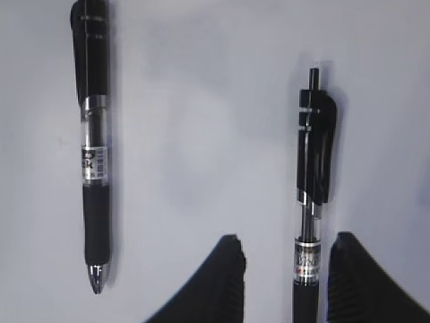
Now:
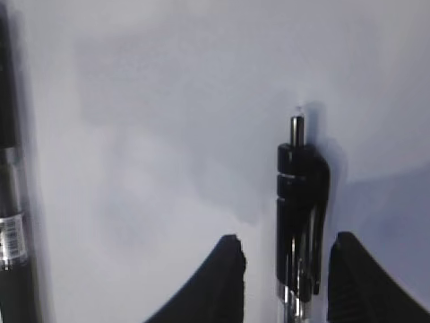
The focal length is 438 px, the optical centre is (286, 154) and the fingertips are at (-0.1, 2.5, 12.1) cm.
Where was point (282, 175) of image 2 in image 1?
[303, 110]
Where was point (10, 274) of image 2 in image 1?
[95, 192]
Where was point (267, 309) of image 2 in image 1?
[290, 215]
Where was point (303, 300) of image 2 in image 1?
[316, 203]
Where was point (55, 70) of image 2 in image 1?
[140, 40]
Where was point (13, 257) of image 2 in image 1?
[99, 178]
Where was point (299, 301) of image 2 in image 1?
[314, 204]
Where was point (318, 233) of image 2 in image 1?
[328, 153]
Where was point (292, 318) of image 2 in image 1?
[308, 217]
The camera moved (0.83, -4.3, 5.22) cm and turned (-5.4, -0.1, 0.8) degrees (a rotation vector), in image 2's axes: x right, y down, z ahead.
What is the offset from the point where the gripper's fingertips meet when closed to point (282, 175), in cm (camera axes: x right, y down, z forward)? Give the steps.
Same point in image 1: (303, 110)
Lens distortion: small
Without the rotation = (303, 110) rotated by (5.4, 0.1, -0.8) degrees = (303, 68)
Shift in y = 68 − 175 = -107 px
Pixels from centre = 68 − 154 = -86 px
Depth = (focal length × move down − pixels from centre × move ahead) ÷ shift = (438 × (-4.3) − (-86) × 5.22) ÷ (-107) = (-1883.4 − (-448.92)) ÷ (-107) = -1434.48 ÷ (-107) = 13.4 cm
Right of the camera = (x − centre x) × depth ÷ focal length = (282 − 286) × 13.4 ÷ 438 = -0.1 cm
Down from the camera = (y − centre y) × depth ÷ focal length = (175 − 154) × 13.4 ÷ 438 = 0.6 cm
From the fingertips = (right, down, depth) − fingertips = (-0.1, 0.6, 13.4) − (-0.1, 2.5, 12.1) = (0.0, -1.9, 1.3) cm
Would the fingertips close on that exact spot? no
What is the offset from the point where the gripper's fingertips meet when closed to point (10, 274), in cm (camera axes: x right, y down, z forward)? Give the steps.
Same point in image 1: (95, 192)
Lens distortion: small
Without the rotation = (95, 192) rotated by (5.4, 0.1, -0.8) degrees = (97, 153)
Shift in y = 153 − 274 = -121 px
Pixels from centre = 153 − 154 = -1 px
Depth = (focal length × move down − pixels from centre × move ahead) ÷ shift = (438 × (-4.3) − (-1) × 5.22) ÷ (-121) = (-1883.4 − (-5.22)) ÷ (-121) = -1878.18 ÷ (-121) = 15.5 cm
Right of the camera = (x − centre x) × depth ÷ focal length = (10 − 286) × 15.5 ÷ 438 = -9.8 cm
Down from the camera = (y − centre y) × depth ÷ focal length = (274 − 154) × 15.5 ÷ 438 = 4.2 cm
From the fingertips = (right, down, depth) − fingertips = (-9.8, 4.2, 15.5) − (-0.1, 2.5, 12.1) = (-9.7, 1.7, 3.4) cm
Would the fingertips close on that exact spot? no
